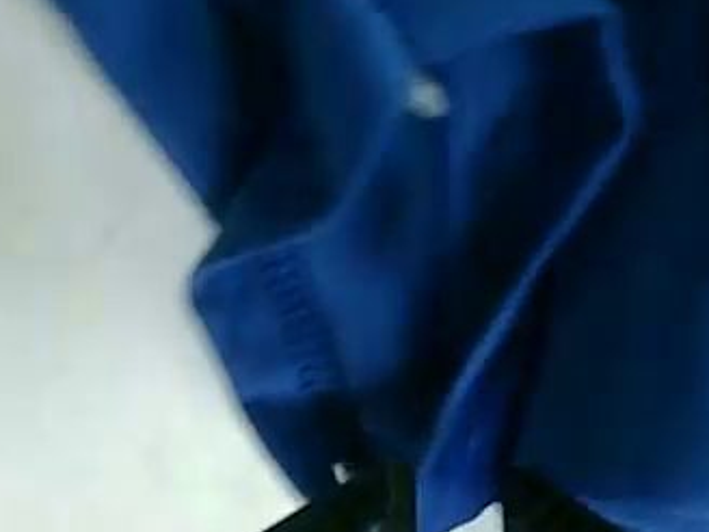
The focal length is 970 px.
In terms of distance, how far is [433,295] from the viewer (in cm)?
14.2

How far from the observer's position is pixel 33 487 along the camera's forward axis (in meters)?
0.18

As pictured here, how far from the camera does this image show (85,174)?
160mm

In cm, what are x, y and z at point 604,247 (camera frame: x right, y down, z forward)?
(3.5, -0.3, 13.3)

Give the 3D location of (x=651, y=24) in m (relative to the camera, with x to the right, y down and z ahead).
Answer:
(0.039, -0.032, 0.129)

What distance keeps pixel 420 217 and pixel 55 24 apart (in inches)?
2.41

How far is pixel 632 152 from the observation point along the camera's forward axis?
13.1 centimetres

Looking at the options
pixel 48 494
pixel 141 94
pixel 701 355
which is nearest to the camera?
pixel 701 355

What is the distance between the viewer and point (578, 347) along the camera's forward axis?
5.32 inches

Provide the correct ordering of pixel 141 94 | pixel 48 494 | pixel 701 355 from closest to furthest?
pixel 701 355
pixel 141 94
pixel 48 494

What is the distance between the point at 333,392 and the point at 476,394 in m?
0.02

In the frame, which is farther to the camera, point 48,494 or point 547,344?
point 48,494

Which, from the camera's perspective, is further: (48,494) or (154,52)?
(48,494)

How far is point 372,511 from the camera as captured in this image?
0.396 ft

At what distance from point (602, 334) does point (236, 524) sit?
0.262 feet

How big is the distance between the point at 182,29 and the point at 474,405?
0.07m

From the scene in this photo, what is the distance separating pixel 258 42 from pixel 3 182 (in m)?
0.05

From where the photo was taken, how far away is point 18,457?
0.18 metres

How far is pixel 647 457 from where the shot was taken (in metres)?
0.13

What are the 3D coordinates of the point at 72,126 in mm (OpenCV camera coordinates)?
(-42, -21, 158)

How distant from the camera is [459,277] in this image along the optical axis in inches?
5.55
